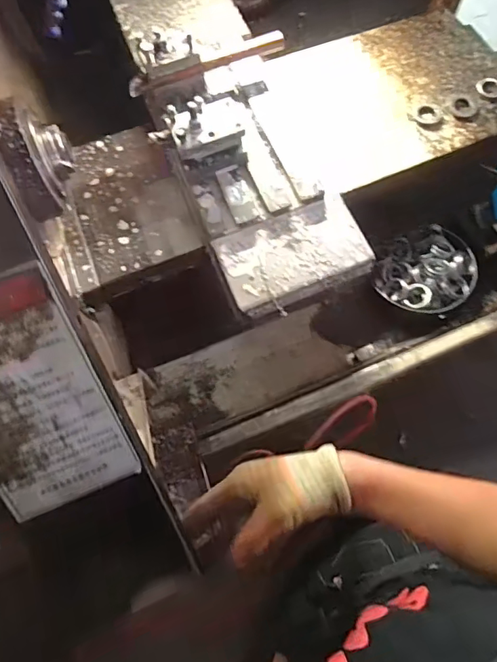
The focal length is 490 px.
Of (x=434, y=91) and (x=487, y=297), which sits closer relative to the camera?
(x=434, y=91)

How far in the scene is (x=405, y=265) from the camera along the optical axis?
86.3cm

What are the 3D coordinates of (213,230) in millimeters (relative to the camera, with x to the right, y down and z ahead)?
(-48, -143, 673)

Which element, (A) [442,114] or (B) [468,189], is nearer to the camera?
(A) [442,114]

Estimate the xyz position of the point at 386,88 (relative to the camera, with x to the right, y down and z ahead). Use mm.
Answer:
(254, -448, 834)

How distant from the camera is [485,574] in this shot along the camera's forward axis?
0.435 m

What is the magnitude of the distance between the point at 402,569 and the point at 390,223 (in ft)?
2.269

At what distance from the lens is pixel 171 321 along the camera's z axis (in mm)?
1207

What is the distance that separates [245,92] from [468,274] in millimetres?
498

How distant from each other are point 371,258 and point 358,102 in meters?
0.367

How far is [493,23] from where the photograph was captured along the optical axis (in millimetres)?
2096

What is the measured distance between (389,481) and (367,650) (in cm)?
11.9

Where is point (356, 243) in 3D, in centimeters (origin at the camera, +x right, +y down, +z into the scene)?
(15.4, -12.5, 67.7)

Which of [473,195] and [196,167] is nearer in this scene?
[196,167]

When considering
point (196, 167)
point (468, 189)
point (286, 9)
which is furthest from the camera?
point (286, 9)

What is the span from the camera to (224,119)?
0.633m

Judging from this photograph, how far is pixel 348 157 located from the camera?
83.0cm

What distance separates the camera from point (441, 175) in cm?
92.2

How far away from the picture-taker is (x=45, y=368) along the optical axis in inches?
13.08

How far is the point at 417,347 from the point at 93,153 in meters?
0.643

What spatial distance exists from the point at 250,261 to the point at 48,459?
38.8 cm

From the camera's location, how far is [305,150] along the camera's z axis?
2.787ft

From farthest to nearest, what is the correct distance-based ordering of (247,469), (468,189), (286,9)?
(286,9)
(468,189)
(247,469)
